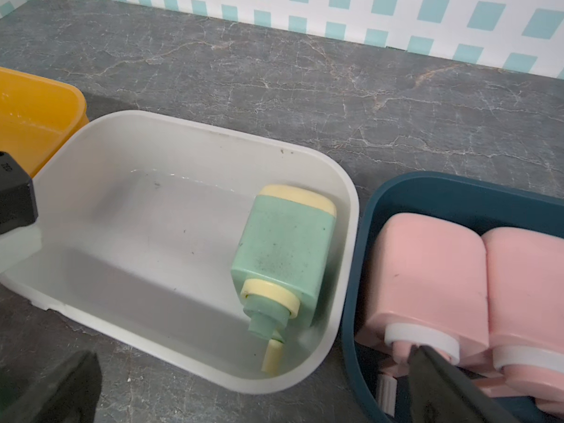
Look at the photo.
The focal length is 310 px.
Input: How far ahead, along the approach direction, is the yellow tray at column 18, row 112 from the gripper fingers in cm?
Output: 31.2 cm.
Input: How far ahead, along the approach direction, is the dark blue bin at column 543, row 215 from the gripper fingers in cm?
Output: 12.3 cm.
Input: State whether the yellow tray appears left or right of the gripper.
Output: Left.
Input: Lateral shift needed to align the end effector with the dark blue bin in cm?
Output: Right: 19.6 cm.
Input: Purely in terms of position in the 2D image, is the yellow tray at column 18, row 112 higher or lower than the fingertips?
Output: Higher.
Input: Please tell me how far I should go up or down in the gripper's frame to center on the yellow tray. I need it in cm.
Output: Up: 0.4 cm.
